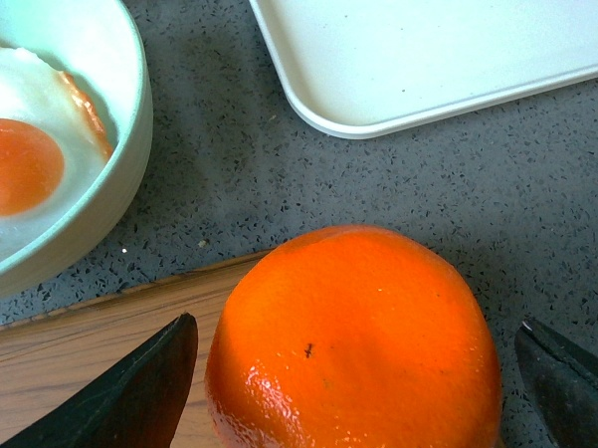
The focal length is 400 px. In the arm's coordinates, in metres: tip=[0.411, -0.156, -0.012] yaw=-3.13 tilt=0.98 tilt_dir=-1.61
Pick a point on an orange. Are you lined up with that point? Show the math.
Orange: at (352, 348)
Spot straight below the gripper: (352, 328)
Offset right in the picture ≈ -0.004 m
Offset up in the picture ≈ -0.009 m
Picture right, in the arm's axes = (cos(yaw), sin(yaw)) = (cos(-3.13), sin(-3.13)) = (-1.000, -0.012)
Picture up, in the arm's axes = (-sin(yaw), cos(yaw)) = (0.012, -1.000)
Move = offset right × picture right + offset up × picture up = -0.004 × (-1.000, -0.012) + (-0.009) × (0.012, -1.000) = (0.004, 0.009) m
Goal = tip + move = (0.411, -0.156) + (0.004, 0.009) = (0.415, -0.147) m
Length of the move = √(0.004² + 0.009²) = 0.010 m
Lined up (within 0.02 m)? 0.010 < 0.02, so yes
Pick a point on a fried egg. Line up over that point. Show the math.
Fried egg: at (60, 149)
Spot straight below the gripper: (352, 328)
Offset right in the picture ≈ -0.104 m
Offset up in the picture ≈ 0.069 m
Picture right, in the arm's axes = (cos(yaw), sin(yaw)) = (cos(-3.13), sin(-3.13)) = (-1.000, -0.012)
Picture up, in the arm's axes = (-sin(yaw), cos(yaw)) = (0.012, -1.000)
Move = offset right × picture right + offset up × picture up = -0.104 × (-1.000, -0.012) + 0.069 × (0.012, -1.000) = (0.105, -0.068) m
Goal = tip + move = (0.411, -0.156) + (0.105, -0.068) = (0.516, -0.224) m
Length of the move = √(0.105² + (-0.068)²) = 0.125 m
Lined up before the move (within 0.02 m)? 0.125 ≥ 0.02, so no
